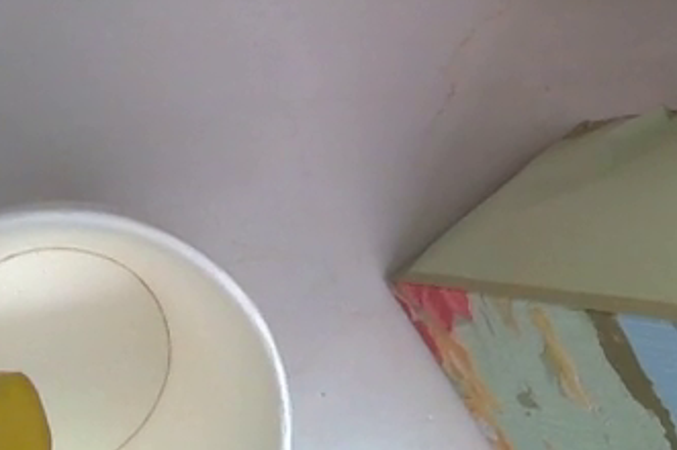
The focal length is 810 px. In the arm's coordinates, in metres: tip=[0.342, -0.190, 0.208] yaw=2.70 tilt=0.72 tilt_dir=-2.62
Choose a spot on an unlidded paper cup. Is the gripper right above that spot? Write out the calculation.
Unlidded paper cup: pixel (152, 361)
Going straight down, the gripper lands at: (281, 333)
Error right in the image ≈ -0.014 m
Error up in the image ≈ -0.018 m
Image right, in the arm's axes = (cos(yaw), sin(yaw)) = (cos(2.70), sin(2.70)) = (-0.904, 0.427)
Image up, in the arm's axes = (-sin(yaw), cos(yaw)) = (-0.427, -0.904)
Move = error right * image right + error up * image up = -0.014 * (-0.904, 0.427) + (-0.018) * (-0.427, -0.904) = (0.020, 0.010) m
Target = tip + move = (0.342, -0.190) + (0.020, 0.010) = (0.362, -0.180) m
Distance to move = sqrt(0.020^2 + 0.010^2) = 0.022 m
Lined up (within 0.02 m)? 0.022 >= 0.02, so no
